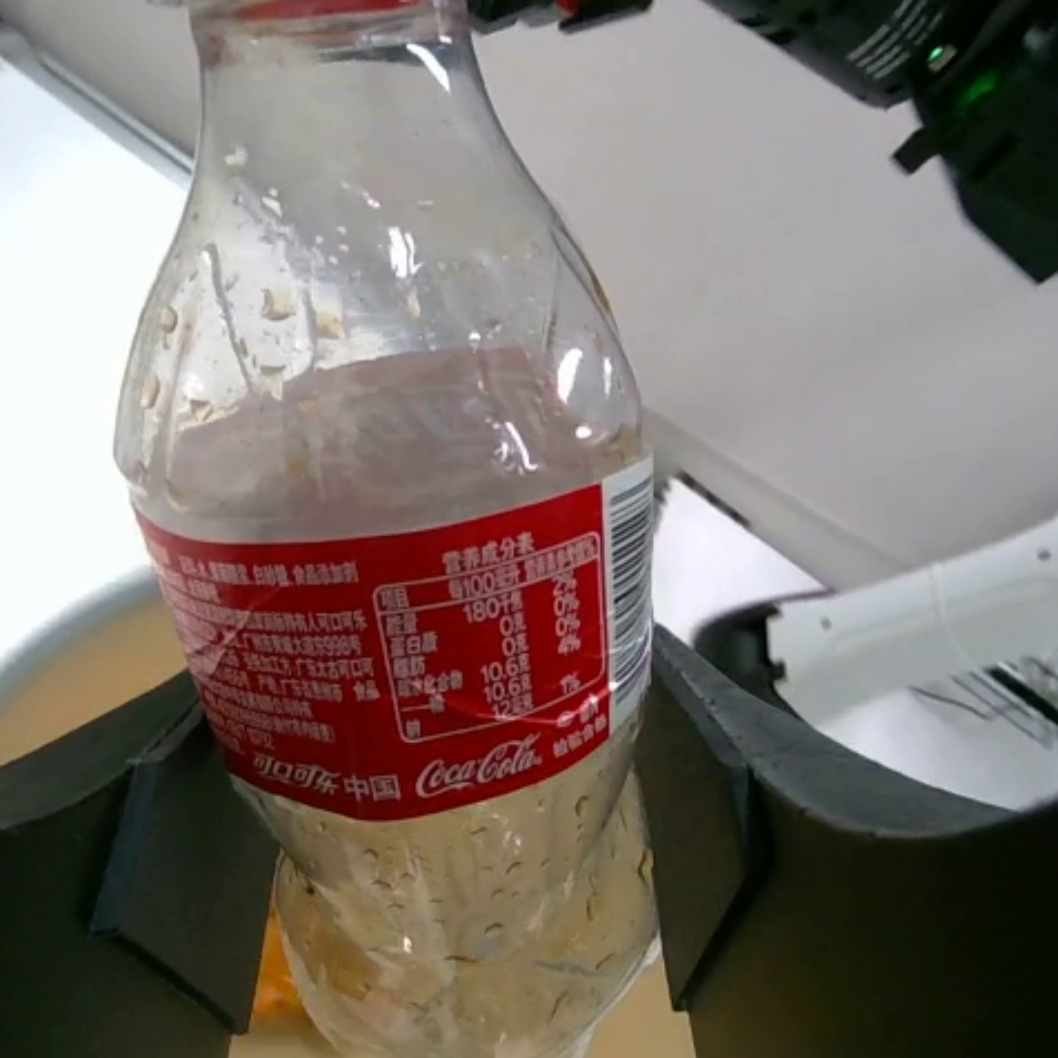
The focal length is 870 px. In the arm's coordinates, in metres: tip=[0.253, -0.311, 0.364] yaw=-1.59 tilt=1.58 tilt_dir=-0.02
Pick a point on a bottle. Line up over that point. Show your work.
Bottle: at (387, 467)
Where the gripper would land: (104, 1011)
Error right in the picture ≈ -0.037 m (as if seen from straight overhead; perspective puts the point's pixel right of the landing spot)
Error up in the picture ≈ -0.028 m (as if seen from straight overhead; perspective puts the point's pixel above the landing spot)
Picture right, in the arm's axes = (cos(yaw), sin(yaw)) = (cos(-1.59), sin(-1.59)) = (-0.019, -1.000)
Picture up, in the arm's axes = (-sin(yaw), cos(yaw)) = (1.000, -0.019)
Move = error right × picture right + error up × picture up = -0.037 × (-0.019, -1.000) + (-0.028) × (1.000, -0.019) = (-0.027, 0.038) m
New position = tip + move = (0.253, -0.311) + (-0.027, 0.038) = (0.226, -0.273) m
Length of the move = √((-0.027)² + 0.038²) = 0.047 m
Lined up before the move (within 0.02 m)? 0.047 ≥ 0.02, so no
